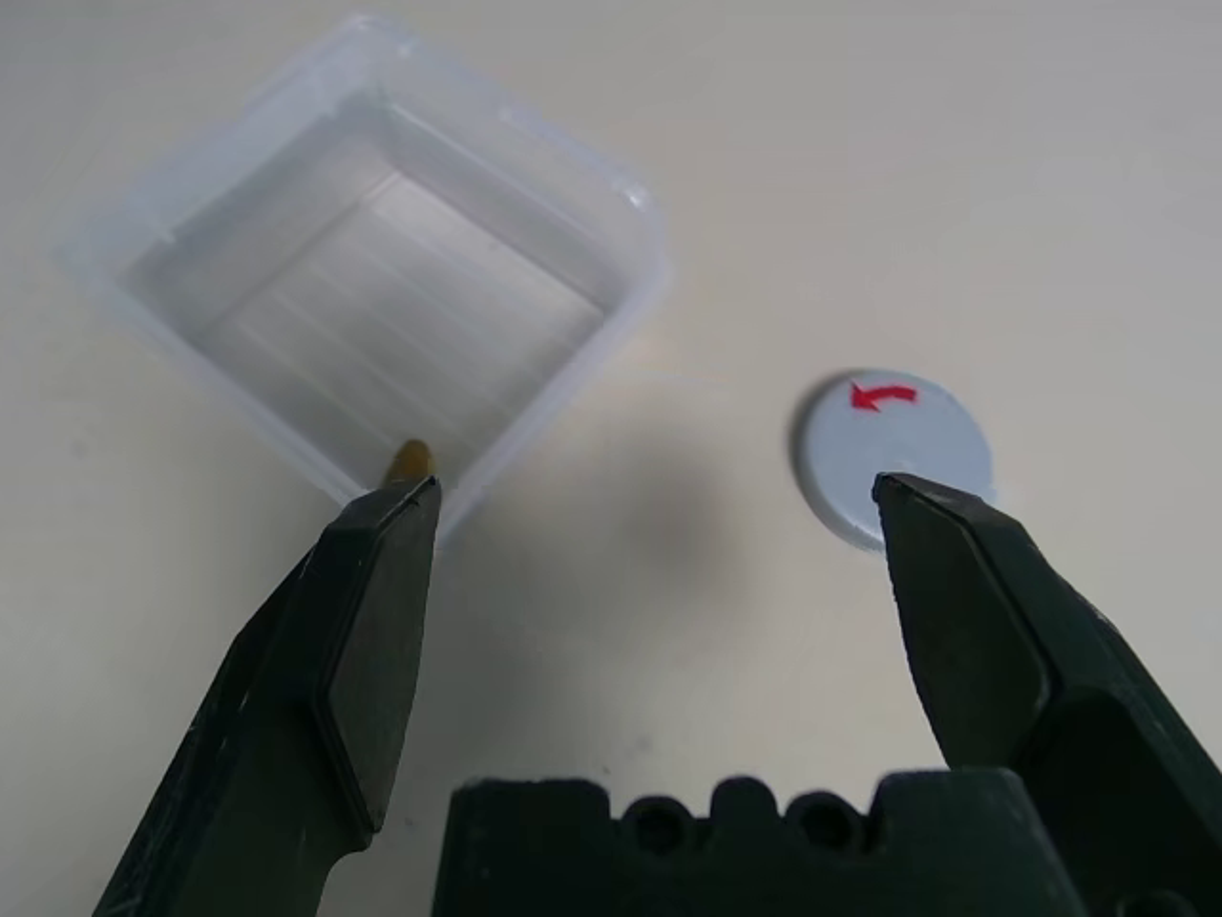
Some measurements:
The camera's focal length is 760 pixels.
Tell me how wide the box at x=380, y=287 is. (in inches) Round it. about 4 inches
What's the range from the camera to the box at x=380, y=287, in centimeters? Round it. about 22 centimeters
